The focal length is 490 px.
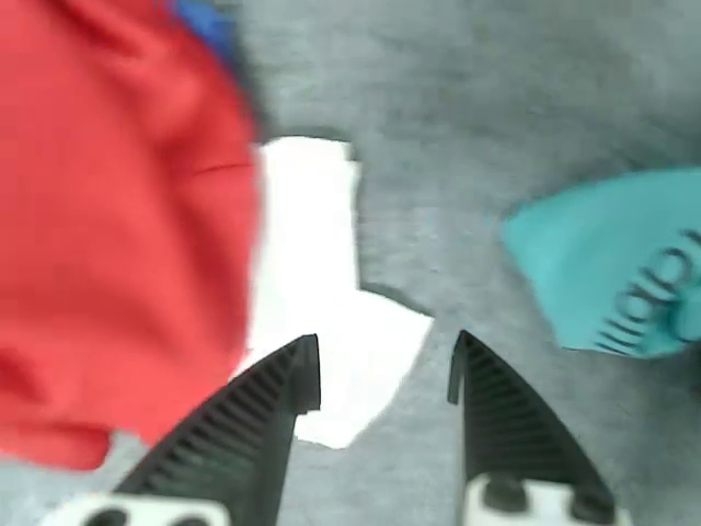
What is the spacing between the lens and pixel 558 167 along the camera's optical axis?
21.3 centimetres

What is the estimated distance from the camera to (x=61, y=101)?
14.8cm

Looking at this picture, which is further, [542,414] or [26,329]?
[26,329]

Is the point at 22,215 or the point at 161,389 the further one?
the point at 161,389

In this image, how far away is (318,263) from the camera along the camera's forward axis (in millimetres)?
212

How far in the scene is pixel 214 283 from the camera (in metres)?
0.180

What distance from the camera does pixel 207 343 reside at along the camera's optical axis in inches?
6.83

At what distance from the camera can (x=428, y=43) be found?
0.666ft

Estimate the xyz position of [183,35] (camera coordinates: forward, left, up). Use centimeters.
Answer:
(18.3, 6.1, 8.4)

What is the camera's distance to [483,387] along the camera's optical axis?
107mm

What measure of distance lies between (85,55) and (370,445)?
204mm

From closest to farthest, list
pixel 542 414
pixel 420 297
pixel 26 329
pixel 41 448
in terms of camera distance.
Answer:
pixel 542 414, pixel 26 329, pixel 41 448, pixel 420 297

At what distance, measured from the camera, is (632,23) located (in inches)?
7.81

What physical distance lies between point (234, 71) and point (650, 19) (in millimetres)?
170

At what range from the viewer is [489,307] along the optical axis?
0.749 ft

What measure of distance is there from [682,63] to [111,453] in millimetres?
320

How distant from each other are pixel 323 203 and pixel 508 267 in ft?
0.292

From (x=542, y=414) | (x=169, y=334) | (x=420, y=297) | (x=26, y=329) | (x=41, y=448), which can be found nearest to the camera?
(x=542, y=414)

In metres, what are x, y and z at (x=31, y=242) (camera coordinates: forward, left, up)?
(0.138, 0.088, 0.006)

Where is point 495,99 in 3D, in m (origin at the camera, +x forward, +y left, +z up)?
(0.207, -0.061, 0.069)

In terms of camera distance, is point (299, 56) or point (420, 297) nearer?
point (299, 56)

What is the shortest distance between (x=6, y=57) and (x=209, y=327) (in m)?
0.101
